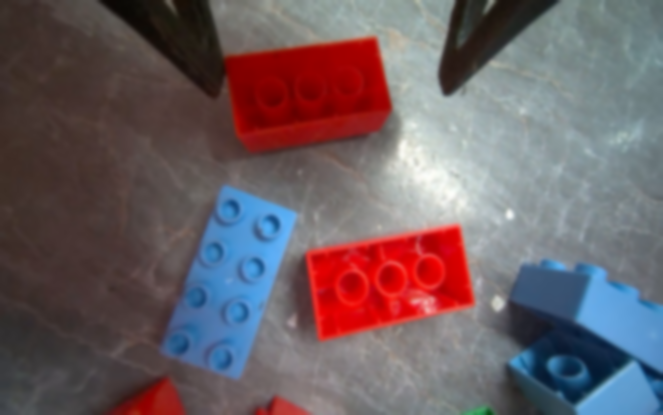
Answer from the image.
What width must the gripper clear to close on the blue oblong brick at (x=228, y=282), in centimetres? Around 3.2 cm
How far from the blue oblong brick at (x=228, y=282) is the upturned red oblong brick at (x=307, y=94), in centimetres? Around 7.9 cm
